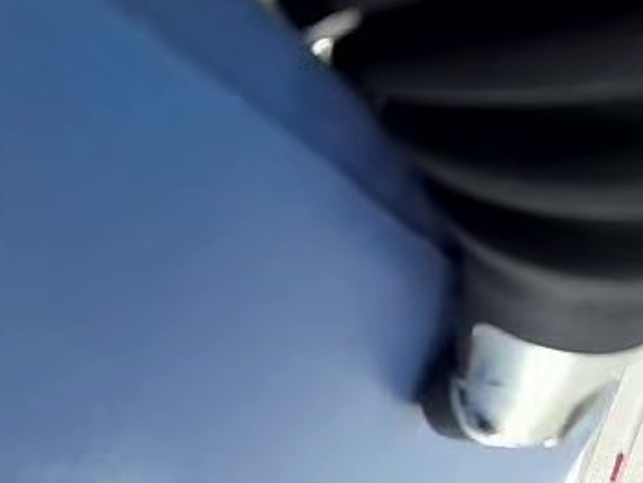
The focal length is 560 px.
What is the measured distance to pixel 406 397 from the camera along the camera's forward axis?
0.08 m

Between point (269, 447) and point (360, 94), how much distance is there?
4.3 cm

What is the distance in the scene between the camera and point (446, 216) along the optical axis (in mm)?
67

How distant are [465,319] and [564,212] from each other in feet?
0.07

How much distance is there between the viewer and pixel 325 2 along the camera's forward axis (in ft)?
0.17

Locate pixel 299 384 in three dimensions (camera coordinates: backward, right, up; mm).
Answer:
(-68, -3, -18)

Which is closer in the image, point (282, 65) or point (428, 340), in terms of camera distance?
point (282, 65)

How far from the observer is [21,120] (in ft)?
0.15

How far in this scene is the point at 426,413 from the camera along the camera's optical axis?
8.2 cm

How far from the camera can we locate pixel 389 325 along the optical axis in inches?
2.94

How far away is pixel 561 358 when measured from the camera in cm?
6.1

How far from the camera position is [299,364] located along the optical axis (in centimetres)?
6.8

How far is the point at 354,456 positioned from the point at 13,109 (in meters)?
0.06

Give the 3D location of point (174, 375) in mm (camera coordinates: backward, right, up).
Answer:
(-58, -16, -14)

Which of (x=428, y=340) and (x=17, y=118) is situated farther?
(x=428, y=340)

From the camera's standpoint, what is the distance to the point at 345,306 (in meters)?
0.07

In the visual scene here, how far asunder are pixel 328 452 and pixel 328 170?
0.04 meters

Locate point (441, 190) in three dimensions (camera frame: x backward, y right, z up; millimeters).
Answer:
(-66, 13, 5)

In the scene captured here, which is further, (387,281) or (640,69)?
(387,281)
